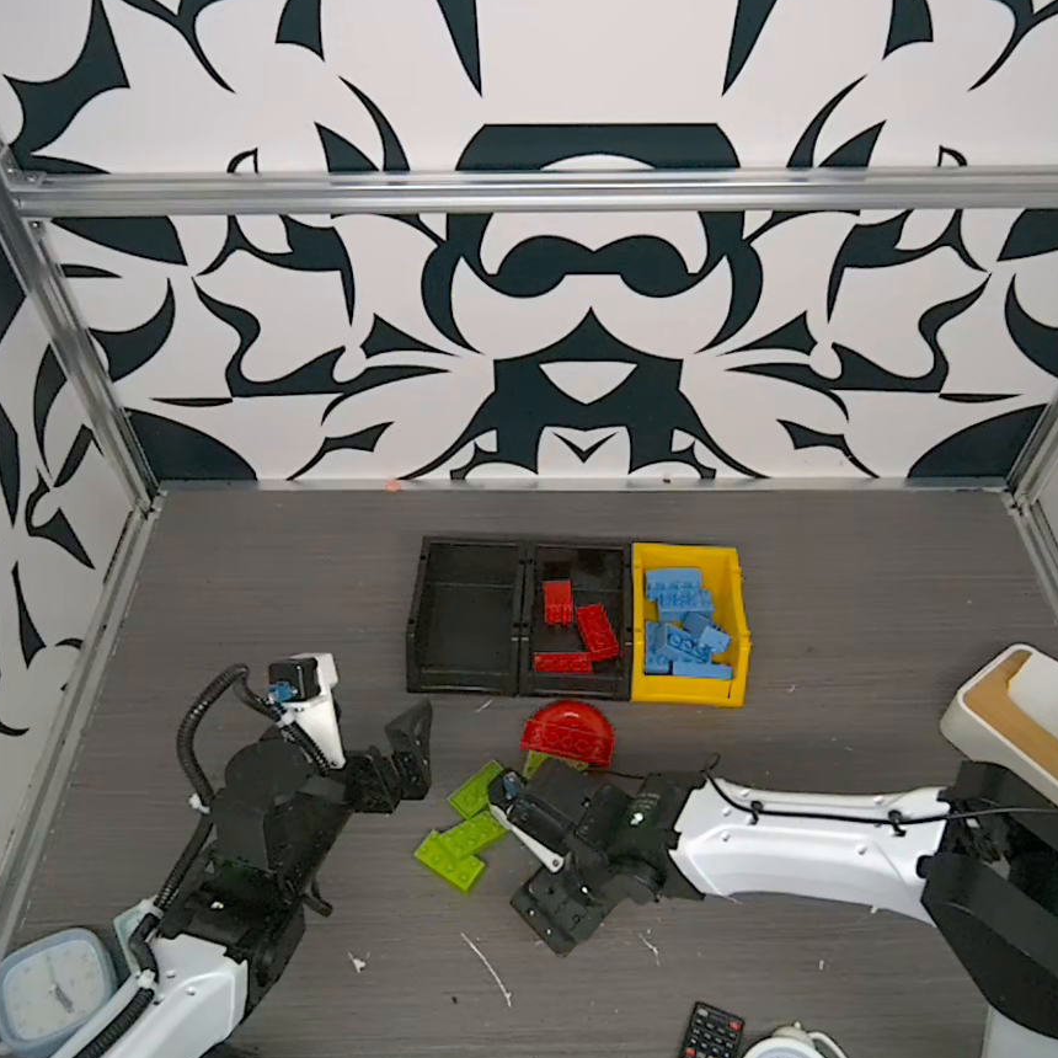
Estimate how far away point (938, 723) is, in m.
1.010
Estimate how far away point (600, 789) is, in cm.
70.1
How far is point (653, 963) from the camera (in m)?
0.856
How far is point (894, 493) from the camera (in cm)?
126.3
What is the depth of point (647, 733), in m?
0.999
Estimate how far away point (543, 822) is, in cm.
70.2
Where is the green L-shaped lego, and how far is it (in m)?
(457, 853), 0.892 m
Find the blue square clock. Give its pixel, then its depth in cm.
(42, 984), 80.9 cm
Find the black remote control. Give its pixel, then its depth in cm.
(706, 1054), 79.2 cm
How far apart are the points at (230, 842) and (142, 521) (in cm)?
76.0
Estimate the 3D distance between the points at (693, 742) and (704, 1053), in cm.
31.6
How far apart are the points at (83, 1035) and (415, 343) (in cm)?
82.6
